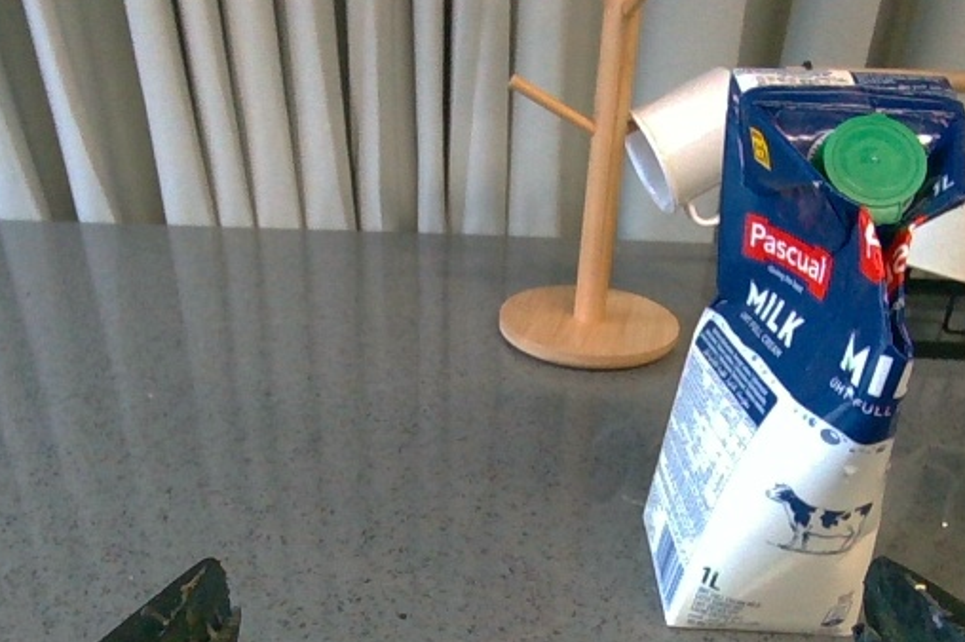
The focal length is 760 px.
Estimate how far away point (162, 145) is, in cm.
71.2
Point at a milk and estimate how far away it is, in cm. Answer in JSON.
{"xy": [804, 352], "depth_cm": 24.0}
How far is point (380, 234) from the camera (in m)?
0.744
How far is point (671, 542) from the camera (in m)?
0.305
